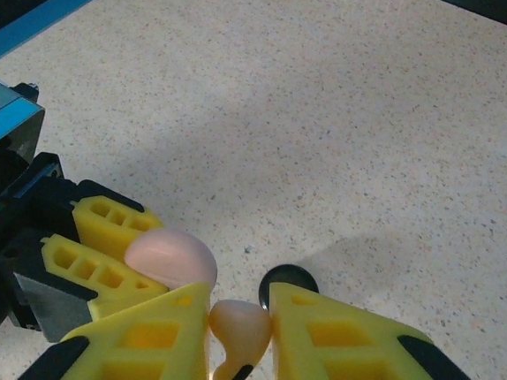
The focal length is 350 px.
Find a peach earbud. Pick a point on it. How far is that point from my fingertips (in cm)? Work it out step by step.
Where the fingertips would meet: pixel (240, 300), depth: about 9.3 cm
Peach earbud: pixel (238, 323), depth: about 8.4 cm
Forward = object depth - fingertip depth = 8.4 - 9.3 = -0.9 cm
Right of the fingertips: about -0.1 cm
Down from the fingertips: about 0.2 cm
Distance = sqrt(forward^2 + right^2 + down^2) = sqrt((-0.9)^2 + (-0.1)^2 + 0.2^2) = 0.9 cm
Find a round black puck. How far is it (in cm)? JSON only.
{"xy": [288, 273], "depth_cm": 28.4}
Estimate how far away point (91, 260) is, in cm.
16.5
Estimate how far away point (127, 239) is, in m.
0.184
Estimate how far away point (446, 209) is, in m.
0.316
